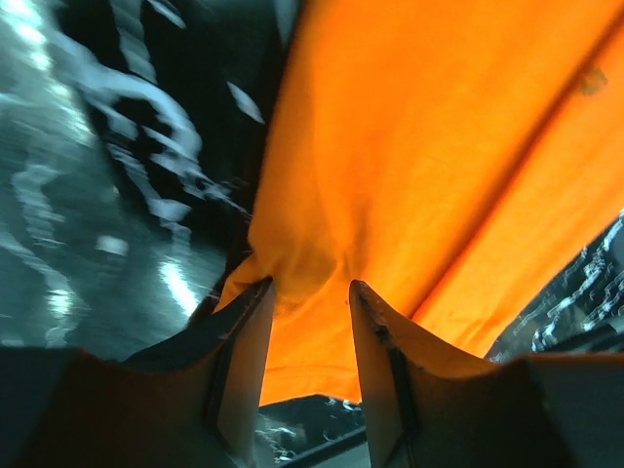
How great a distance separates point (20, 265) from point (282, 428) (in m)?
0.200

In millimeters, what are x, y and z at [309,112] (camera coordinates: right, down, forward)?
(-1, -35, 107)

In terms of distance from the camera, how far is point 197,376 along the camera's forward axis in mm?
57

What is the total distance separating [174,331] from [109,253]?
48mm

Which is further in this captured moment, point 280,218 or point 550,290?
point 550,290

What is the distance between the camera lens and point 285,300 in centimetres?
15.5

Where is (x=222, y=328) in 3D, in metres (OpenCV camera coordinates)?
(-0.022, 0.022, 0.091)

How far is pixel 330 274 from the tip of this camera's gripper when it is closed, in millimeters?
11

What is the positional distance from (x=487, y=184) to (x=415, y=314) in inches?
2.98

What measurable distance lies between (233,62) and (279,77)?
12mm

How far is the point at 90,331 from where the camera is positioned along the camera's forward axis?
13.6cm

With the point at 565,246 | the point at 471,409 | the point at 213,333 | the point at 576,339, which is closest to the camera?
the point at 471,409

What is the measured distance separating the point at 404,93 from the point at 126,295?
0.372 ft

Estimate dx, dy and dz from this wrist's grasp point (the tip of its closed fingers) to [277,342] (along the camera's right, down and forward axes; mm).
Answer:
(-15, 29, 24)

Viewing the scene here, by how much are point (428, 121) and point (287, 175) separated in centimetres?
5.1

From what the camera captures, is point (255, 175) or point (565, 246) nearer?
point (255, 175)

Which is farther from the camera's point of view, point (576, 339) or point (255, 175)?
point (576, 339)

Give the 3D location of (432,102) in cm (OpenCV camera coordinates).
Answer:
(3.9, -4.4, 12.3)

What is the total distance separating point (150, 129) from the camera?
0.097 m

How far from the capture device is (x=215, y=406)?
0.224ft

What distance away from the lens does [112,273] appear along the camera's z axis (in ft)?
0.400

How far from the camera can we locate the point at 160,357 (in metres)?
0.070

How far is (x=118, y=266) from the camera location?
121 millimetres

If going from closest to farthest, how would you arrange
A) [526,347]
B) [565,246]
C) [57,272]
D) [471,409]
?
[471,409], [57,272], [565,246], [526,347]

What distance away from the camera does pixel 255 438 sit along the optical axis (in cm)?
25.0

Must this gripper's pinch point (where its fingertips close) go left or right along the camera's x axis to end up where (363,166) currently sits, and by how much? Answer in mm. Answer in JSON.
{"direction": "right", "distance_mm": 19}

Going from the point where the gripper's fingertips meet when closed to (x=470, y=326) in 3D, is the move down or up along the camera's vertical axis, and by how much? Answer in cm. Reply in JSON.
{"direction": "down", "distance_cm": 3.2}
